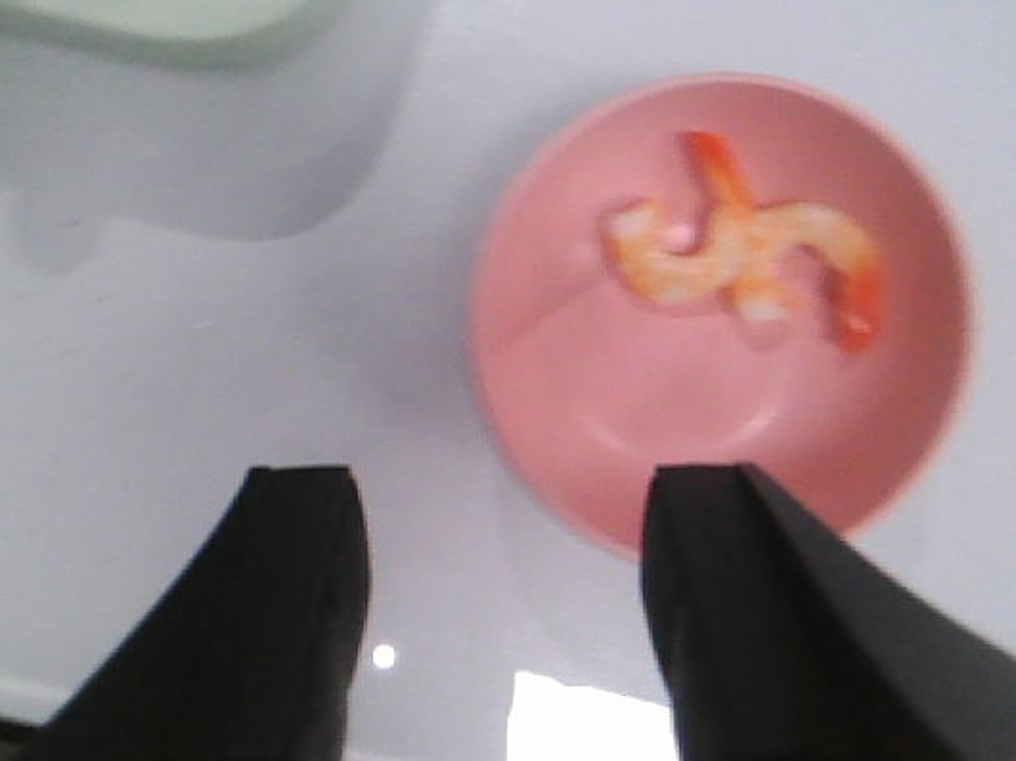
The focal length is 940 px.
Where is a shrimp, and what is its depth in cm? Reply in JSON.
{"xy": [747, 251], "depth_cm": 29.5}
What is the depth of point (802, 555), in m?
0.09
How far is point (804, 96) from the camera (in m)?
0.26
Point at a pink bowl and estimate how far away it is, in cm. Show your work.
Position in the image: (536, 419)
Edge pixels: (470, 334), (968, 285)
Size in the image = √((968 - 470)² + (334 - 285)²) = 500 px
Real size ≈ 13.7 cm
Depth = focal length × real size / size in the image = 940 × 13.7 / 500 = 25.8 cm
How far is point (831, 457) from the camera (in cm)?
27.0
